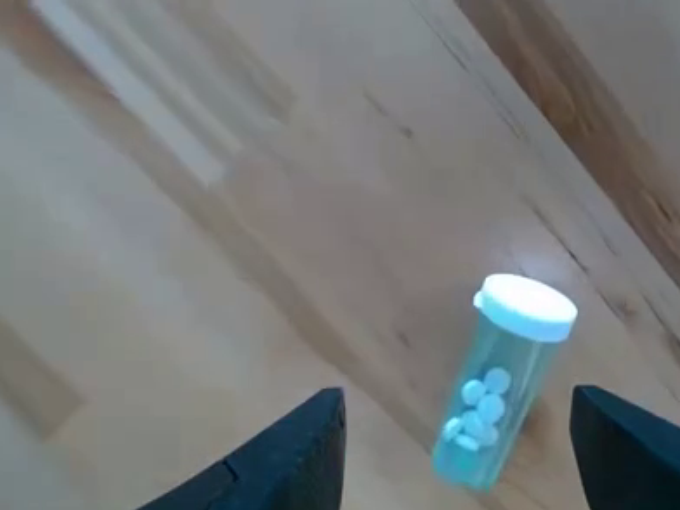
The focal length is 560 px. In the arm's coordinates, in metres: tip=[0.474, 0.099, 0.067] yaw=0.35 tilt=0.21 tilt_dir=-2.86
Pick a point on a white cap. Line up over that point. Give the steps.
White cap: pixel (519, 302)
Where the gripper would land: (488, 322)
Offset right in the image ≈ 0.007 m
Offset up in the image ≈ 0.006 m
Image right, in the arm's axes = (cos(yaw), sin(yaw)) = (cos(0.35), sin(0.35)) = (0.939, 0.343)
Image up, in the arm's axes = (-sin(yaw), cos(yaw)) = (-0.343, 0.939)
Move = offset right × image right + offset up × image up = 0.007 × (0.939, 0.343) + 0.006 × (-0.343, 0.939) = (0.005, 0.008) m
New position = tip + move = (0.474, 0.099) + (0.005, 0.008) = (0.479, 0.107) m
Length of the move = √(0.005² + 0.008²) = 0.009 m
Lined up already (within 0.02 m)? 0.009 < 0.02, so yes
